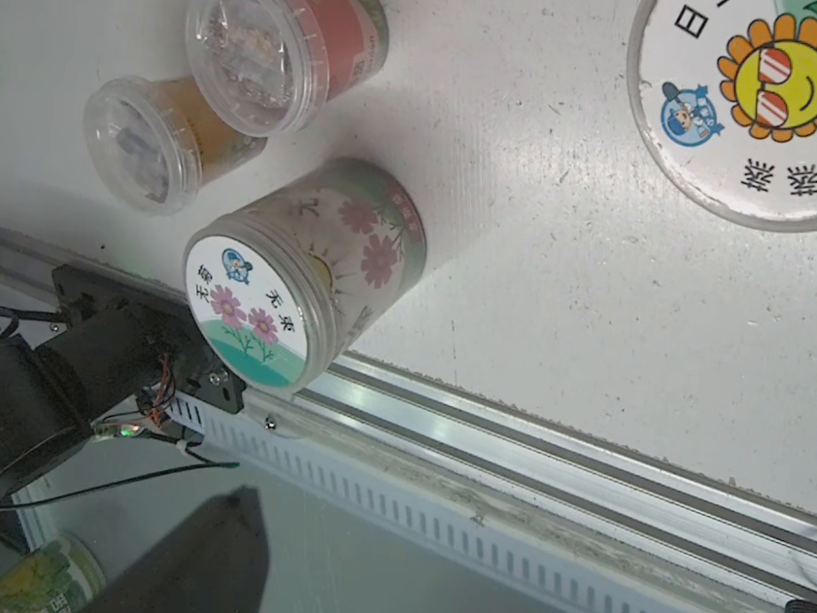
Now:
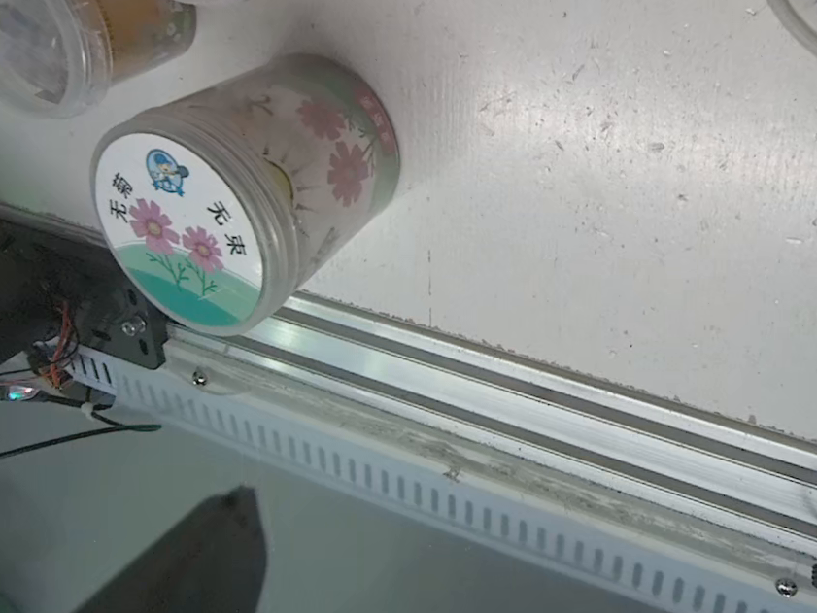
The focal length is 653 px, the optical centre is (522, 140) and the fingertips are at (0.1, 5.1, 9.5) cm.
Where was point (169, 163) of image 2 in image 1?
[238, 259]
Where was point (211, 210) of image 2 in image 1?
[268, 296]
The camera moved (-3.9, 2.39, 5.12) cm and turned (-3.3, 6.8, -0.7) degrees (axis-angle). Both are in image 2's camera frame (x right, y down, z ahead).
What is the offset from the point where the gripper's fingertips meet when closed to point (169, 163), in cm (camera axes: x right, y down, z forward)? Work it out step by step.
Same point in image 1: (238, 259)
Lens distortion: small, but non-square pixels can throw off triangulation
Depth ≈ 22.8 cm
Right of the camera = (x - centre x) × depth / focal length = (169 - 522) × 22.8 / 653 = -12.3 cm
Down from the camera = (y - centre y) × depth / focal length = (163 - 140) × 22.8 / 653 = 0.8 cm
Offset = (right, down, depth) - fingertips = (-12.3, 0.8, 22.8) - (0.1, 5.1, 9.5) = (-12.4, -4.3, 13.3) cm
Between the fingers? no
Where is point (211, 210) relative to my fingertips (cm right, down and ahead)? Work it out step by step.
Same point in image 1: (268, 296)
Lens distortion: small, but non-square pixels can throw off triangulation
Depth ≈ 22.9 cm
Right of the camera ≈ -11.0 cm
Down from the camera ≈ 2.3 cm
Offset = (right, down, depth) - fingertips = (-11.0, 2.3, 22.9) - (0.1, 5.1, 9.5) = (-11.1, -2.8, 13.4) cm
Between the fingers? no
